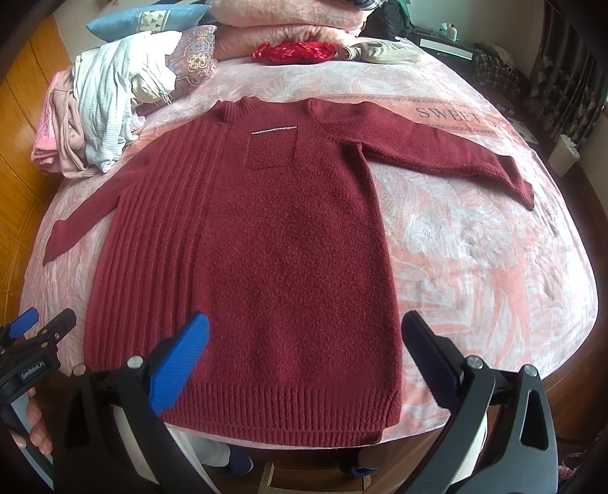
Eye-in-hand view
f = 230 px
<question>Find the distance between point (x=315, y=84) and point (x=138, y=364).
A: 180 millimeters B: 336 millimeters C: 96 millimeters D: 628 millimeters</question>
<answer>D</answer>
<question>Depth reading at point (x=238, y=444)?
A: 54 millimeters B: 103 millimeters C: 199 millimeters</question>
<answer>C</answer>
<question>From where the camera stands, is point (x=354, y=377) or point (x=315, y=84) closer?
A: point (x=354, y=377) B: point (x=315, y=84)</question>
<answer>A</answer>
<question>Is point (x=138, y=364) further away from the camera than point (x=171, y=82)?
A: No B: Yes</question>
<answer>A</answer>
